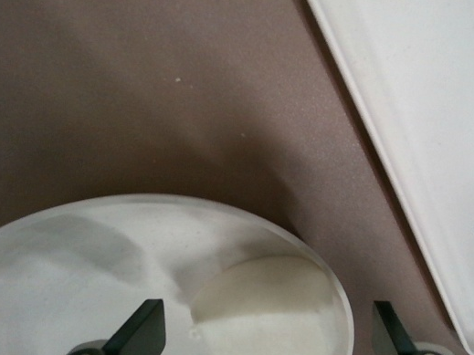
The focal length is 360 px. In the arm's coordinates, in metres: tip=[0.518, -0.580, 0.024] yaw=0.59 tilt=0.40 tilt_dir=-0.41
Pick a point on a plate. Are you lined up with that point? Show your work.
Plate: at (79, 264)
Spot straight below the gripper: (268, 322)
Gap right in the picture ≈ -0.079 m
Gap up in the picture ≈ 0.033 m
Picture right, in the arm's axes = (cos(yaw), sin(yaw)) = (cos(0.59), sin(0.59)) = (0.831, 0.556)
Picture up, in the arm's axes = (-sin(yaw), cos(yaw)) = (-0.556, 0.831)
Move = gap right · picture right + gap up · picture up = -0.079 · (0.831, 0.556) + 0.033 · (-0.556, 0.831) = (-0.084, -0.017) m
Goal = tip + move = (0.518, -0.580) + (-0.084, -0.017) = (0.434, -0.597) m
Distance to move = √((-0.084)² + (-0.017)²) = 0.086 m
Lined up (within 0.02 m)? 0.086 ≥ 0.02, so no
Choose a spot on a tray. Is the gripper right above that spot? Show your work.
Tray: at (457, 58)
Spot straight below the gripper: (268, 322)
Gap right in the picture ≈ 0.091 m
Gap up in the picture ≈ 0.111 m
Picture right, in the arm's axes = (cos(yaw), sin(yaw)) = (cos(0.59), sin(0.59)) = (0.831, 0.556)
Picture up, in the arm's axes = (-sin(yaw), cos(yaw)) = (-0.556, 0.831)
Move = gap right · picture right + gap up · picture up = 0.091 · (0.831, 0.556) + 0.111 · (-0.556, 0.831) = (0.014, 0.143) m
Goal = tip + move = (0.518, -0.580) + (0.014, 0.143) = (0.532, -0.437) m
Distance to move = √(0.014² + 0.143²) = 0.144 m
Lined up (within 0.02 m)? 0.144 ≥ 0.02, so no
